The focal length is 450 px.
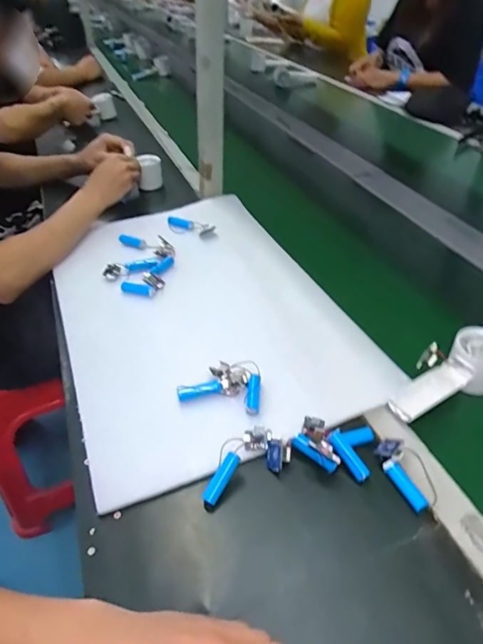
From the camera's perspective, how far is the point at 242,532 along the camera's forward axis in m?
0.407

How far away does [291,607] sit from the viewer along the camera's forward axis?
364mm

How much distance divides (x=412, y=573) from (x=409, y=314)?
0.856 meters

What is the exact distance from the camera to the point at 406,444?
0.460 metres

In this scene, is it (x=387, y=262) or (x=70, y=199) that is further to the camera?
(x=387, y=262)

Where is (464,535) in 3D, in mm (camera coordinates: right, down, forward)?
(196, 188, 395)

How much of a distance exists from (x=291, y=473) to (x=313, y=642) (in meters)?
0.138

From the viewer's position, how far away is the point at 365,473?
1.401ft

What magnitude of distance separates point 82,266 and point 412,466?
54.8 centimetres

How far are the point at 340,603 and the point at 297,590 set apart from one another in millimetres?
36

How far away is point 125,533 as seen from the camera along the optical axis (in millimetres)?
408

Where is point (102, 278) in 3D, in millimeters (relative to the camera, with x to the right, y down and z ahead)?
(-213, -67, 691)

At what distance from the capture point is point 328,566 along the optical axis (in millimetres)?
385

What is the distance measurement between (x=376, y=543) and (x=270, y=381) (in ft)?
1.052

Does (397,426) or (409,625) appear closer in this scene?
(409,625)

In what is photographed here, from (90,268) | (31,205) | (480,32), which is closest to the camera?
(90,268)

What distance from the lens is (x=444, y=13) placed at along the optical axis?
153.3 cm

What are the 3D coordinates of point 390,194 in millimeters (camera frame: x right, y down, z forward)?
(325, -277, 976)

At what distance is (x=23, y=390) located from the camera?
37.23 inches

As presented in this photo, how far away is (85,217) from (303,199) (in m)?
0.459

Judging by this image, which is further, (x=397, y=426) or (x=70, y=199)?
(x=70, y=199)

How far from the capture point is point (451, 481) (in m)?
0.432

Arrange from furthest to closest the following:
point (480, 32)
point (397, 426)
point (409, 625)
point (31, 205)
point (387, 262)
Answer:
point (480, 32) → point (31, 205) → point (387, 262) → point (397, 426) → point (409, 625)
